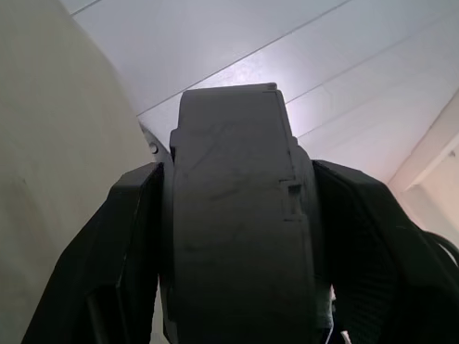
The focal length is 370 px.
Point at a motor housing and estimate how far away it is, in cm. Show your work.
Position in the image: (232, 224)
Opposite edges: (172, 222), (320, 222)
Size in the image = 320 - 172 = 148 px
True size ≈ 3.3 cm
Distance from the camera = focal length × true size / size in the image = 370 × 3.3 / 148 = 8.2 cm
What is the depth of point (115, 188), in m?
0.083
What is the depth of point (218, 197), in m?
0.080
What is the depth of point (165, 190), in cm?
9.4
